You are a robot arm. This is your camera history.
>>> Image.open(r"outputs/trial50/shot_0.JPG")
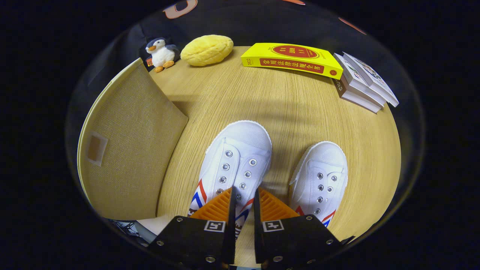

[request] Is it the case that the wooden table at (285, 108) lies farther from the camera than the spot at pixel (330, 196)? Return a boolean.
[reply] True
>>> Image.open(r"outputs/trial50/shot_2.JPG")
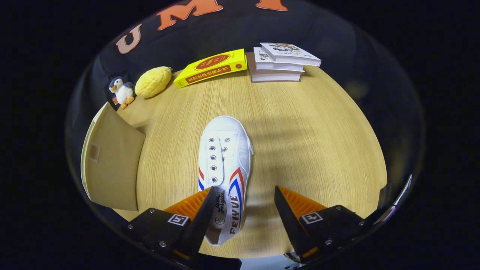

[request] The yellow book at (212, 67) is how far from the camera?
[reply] 12.3 inches.
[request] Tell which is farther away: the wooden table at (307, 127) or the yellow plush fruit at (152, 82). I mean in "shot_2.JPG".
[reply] The yellow plush fruit.
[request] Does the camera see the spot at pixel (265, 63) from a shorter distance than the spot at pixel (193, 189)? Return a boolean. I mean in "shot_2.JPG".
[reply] False
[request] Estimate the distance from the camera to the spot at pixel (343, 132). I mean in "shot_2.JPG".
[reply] 8.6 inches.
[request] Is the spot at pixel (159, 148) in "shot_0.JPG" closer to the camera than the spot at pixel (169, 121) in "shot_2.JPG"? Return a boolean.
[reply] True
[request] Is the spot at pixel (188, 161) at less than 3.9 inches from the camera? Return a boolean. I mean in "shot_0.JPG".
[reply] False
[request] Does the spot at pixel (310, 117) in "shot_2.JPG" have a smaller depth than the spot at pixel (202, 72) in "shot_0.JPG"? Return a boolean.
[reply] True
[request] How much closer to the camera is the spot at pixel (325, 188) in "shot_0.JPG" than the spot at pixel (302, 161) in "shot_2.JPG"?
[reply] 3.5 inches.
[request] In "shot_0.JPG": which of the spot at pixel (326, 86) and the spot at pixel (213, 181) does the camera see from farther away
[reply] The spot at pixel (326, 86).
